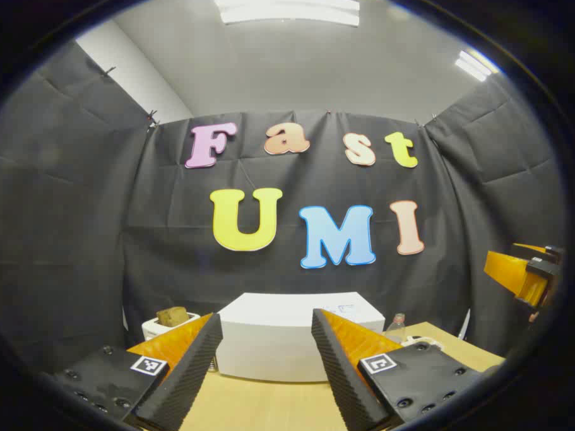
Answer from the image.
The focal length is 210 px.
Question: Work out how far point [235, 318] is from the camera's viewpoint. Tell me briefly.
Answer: I'd estimate 42.7 cm.

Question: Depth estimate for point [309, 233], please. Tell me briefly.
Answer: I'd say 93.7 cm.

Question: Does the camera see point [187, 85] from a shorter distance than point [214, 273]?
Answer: Nope

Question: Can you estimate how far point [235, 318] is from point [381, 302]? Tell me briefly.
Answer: Somewhere around 72.3 cm.

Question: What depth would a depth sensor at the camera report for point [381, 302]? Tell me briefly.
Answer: About 81.0 cm.

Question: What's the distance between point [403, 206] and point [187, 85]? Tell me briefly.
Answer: It comes to 300.3 cm.

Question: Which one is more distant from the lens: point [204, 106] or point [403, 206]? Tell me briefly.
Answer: Farther: point [204, 106]

